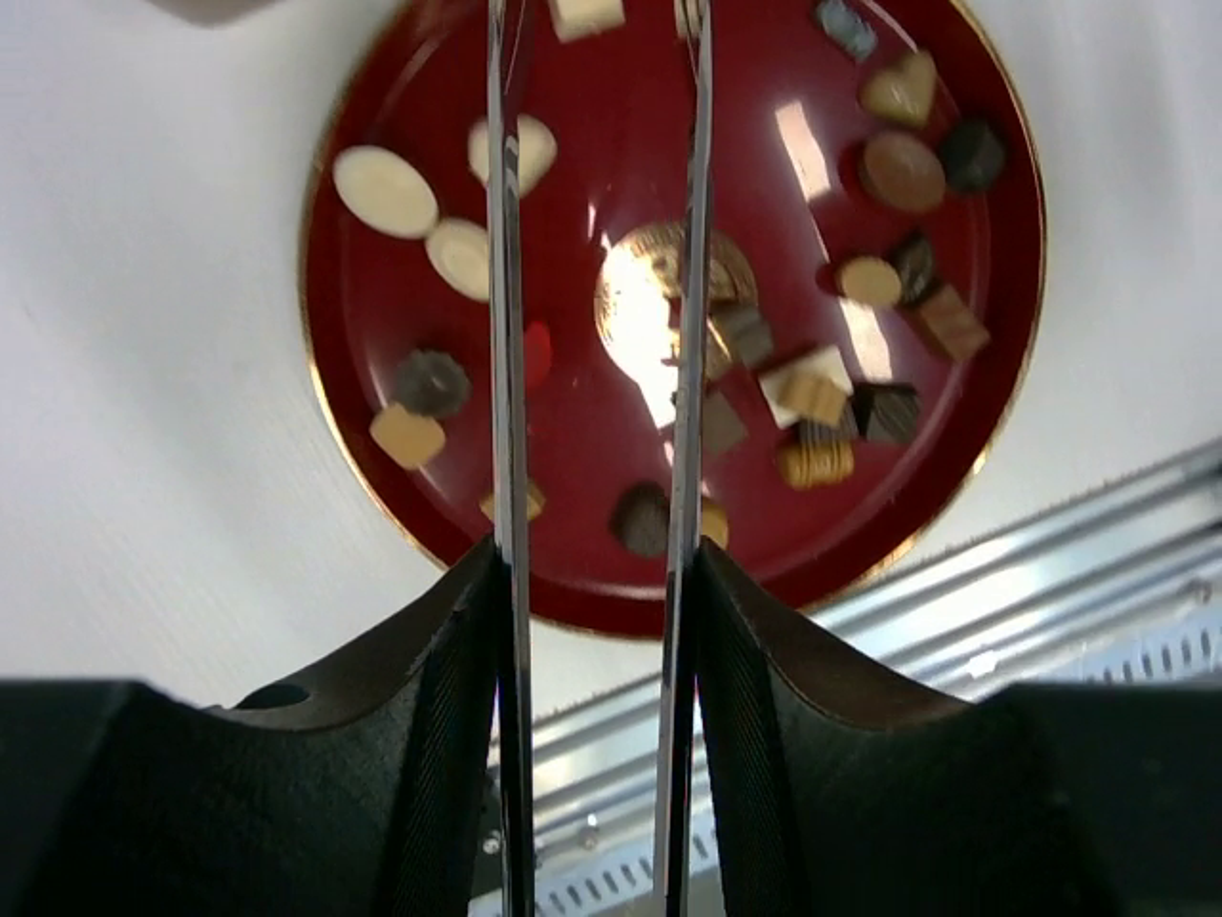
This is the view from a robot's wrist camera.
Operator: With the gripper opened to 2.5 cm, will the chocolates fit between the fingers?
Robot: No.
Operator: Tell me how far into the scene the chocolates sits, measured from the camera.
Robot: 29.6 cm.
